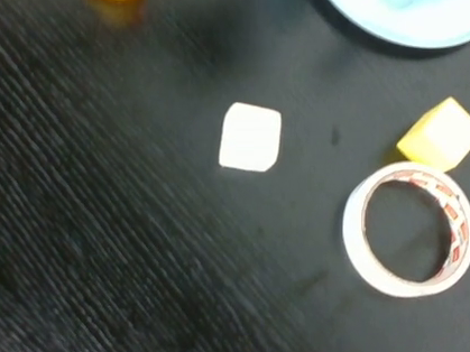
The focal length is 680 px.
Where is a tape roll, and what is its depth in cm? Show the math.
Pixel: (431, 181)
Edges: (409, 163), (409, 297)
Span in pixels = 297 − 163 = 134 px
True span ≈ 9.3 cm
Depth = focal length × true span / span in pixels = 680 × 9.3 / 134 = 47.2 cm
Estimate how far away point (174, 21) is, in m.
0.462
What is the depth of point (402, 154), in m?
0.492
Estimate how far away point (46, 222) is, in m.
0.414
